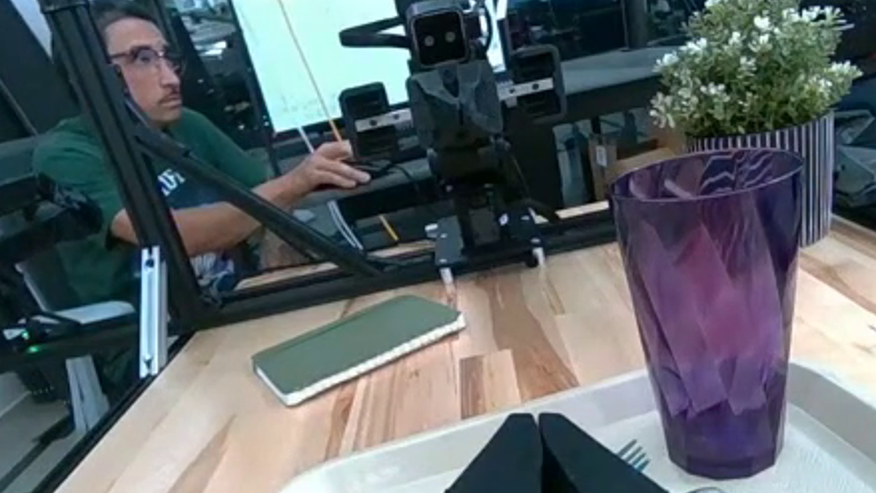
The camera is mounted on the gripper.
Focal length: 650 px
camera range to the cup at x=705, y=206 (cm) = 27.8
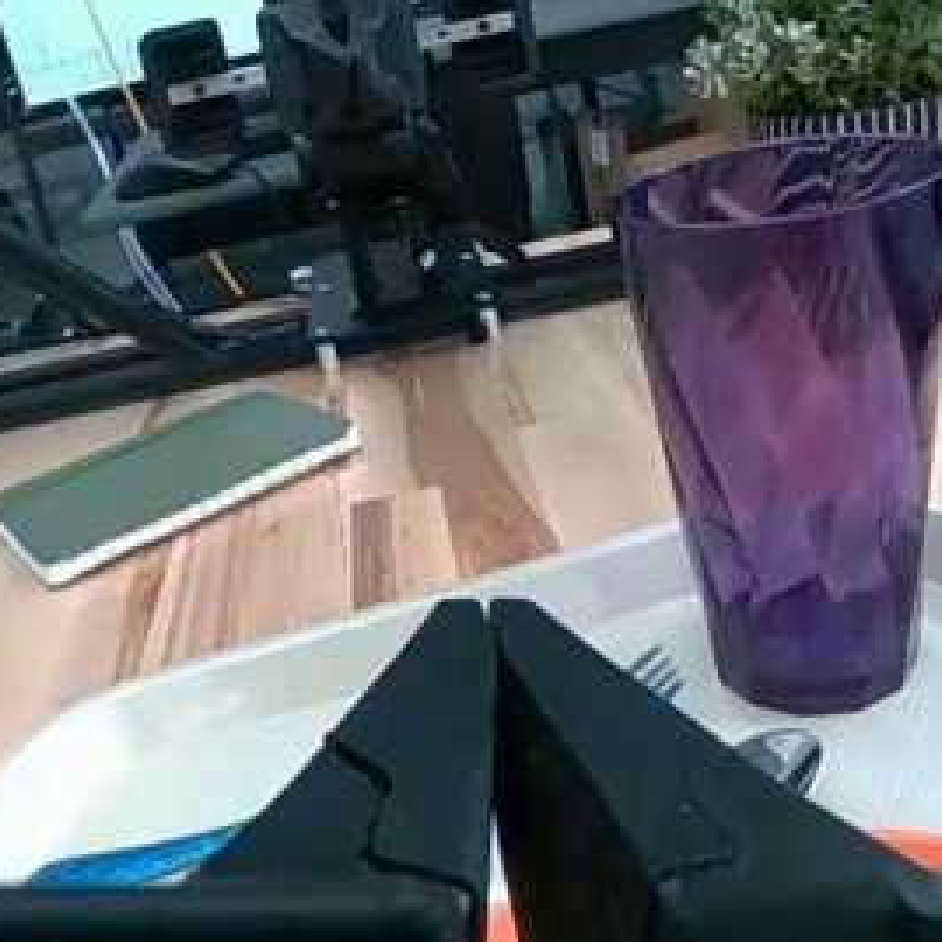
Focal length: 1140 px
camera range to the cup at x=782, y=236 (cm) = 27.8
